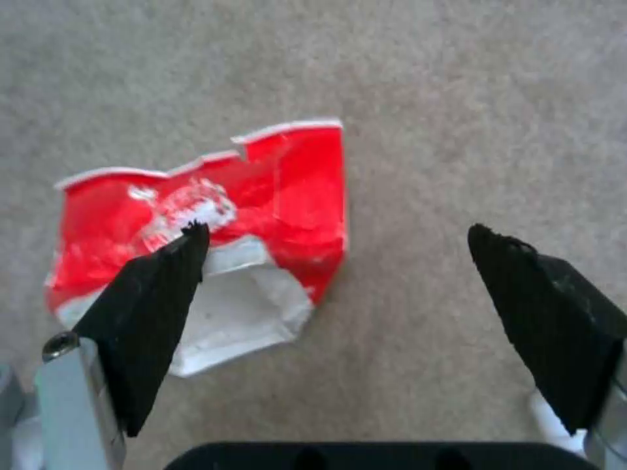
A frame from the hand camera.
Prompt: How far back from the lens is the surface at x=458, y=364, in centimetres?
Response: 17.9 cm

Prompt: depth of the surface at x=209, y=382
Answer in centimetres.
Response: 17.2 cm

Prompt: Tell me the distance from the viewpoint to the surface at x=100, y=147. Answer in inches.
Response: 8.1 in

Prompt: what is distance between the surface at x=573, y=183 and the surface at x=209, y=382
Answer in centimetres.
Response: 25.0 cm

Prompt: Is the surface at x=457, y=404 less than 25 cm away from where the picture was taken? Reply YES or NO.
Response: YES

